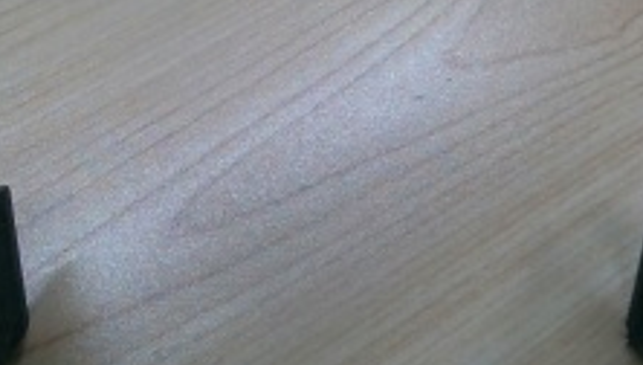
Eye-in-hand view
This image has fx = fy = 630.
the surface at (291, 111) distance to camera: 11.5 centimetres
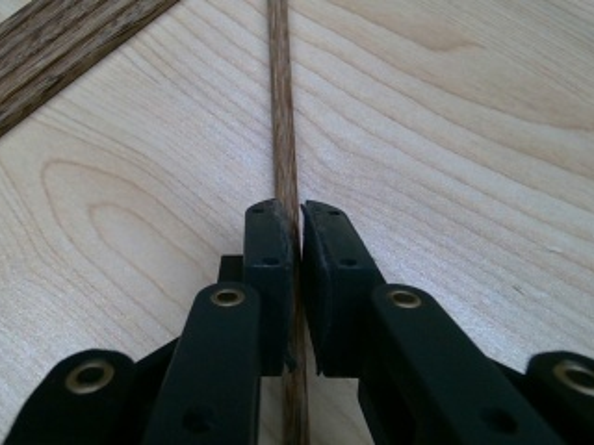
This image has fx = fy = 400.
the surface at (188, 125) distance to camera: 12.6 centimetres
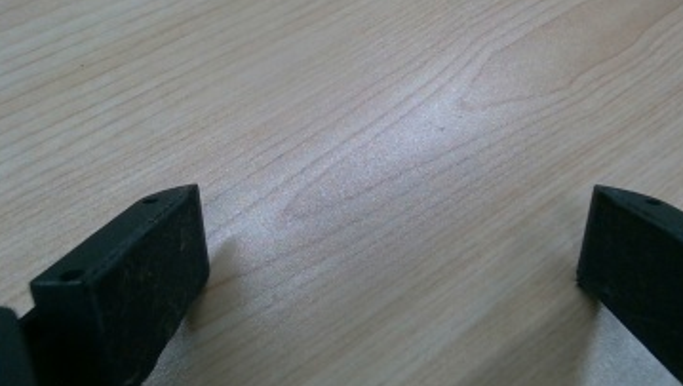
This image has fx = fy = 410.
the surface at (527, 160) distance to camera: 11.3 centimetres
